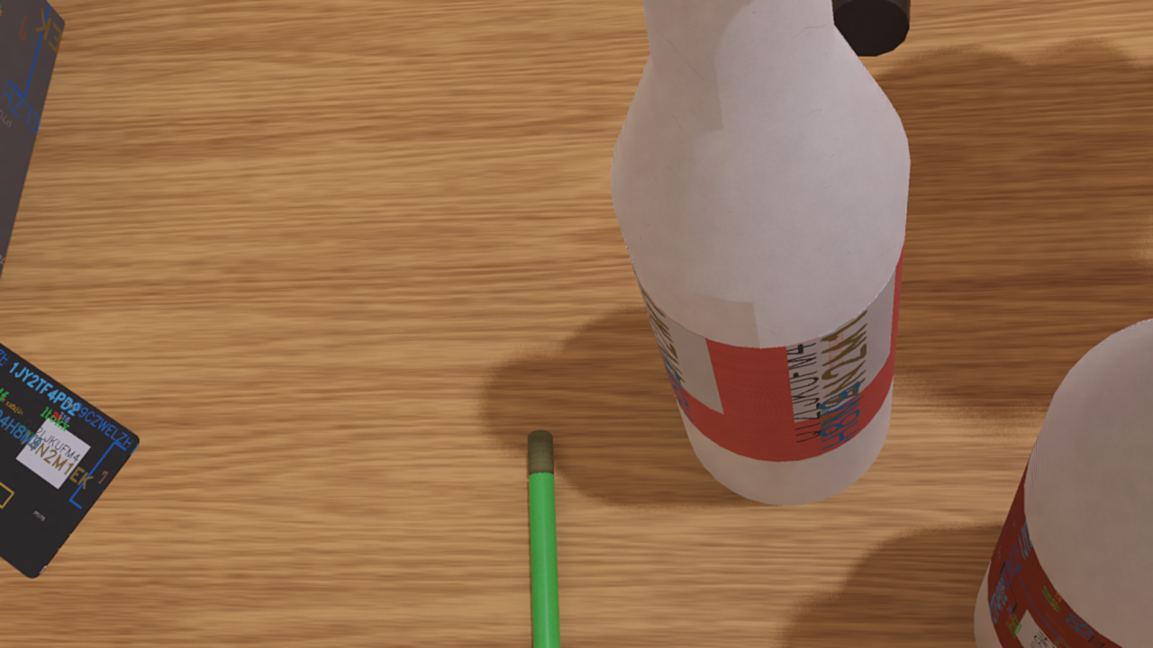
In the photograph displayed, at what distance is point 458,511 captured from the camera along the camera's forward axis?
397mm

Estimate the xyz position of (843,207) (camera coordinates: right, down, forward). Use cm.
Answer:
(4.9, -2.1, 24.5)

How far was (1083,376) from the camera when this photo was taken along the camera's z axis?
0.230 meters

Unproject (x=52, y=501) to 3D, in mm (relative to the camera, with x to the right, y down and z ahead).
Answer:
(-166, 56, 423)

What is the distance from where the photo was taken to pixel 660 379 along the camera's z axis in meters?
0.403

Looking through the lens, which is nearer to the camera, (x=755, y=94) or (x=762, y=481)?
(x=755, y=94)

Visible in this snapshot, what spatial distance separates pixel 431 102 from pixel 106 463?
16.1cm

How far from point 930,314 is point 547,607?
0.142 metres

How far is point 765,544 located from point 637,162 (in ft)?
0.528

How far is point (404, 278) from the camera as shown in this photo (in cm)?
43.4

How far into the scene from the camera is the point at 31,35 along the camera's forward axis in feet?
1.591

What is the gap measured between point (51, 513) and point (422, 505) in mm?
121

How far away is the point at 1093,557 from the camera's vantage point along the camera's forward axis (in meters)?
0.222

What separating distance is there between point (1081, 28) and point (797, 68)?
249 millimetres

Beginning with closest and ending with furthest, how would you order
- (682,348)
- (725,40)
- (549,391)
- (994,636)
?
1. (725,40)
2. (682,348)
3. (994,636)
4. (549,391)

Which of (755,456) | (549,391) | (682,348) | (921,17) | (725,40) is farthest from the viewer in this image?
(921,17)

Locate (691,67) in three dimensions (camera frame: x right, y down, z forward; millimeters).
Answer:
(19, -41, 216)

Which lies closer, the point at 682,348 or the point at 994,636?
the point at 682,348

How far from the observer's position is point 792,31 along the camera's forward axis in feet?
0.683

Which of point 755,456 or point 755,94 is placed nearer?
point 755,94

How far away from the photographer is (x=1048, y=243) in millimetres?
398

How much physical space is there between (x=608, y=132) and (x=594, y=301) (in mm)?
62

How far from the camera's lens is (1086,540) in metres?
0.222
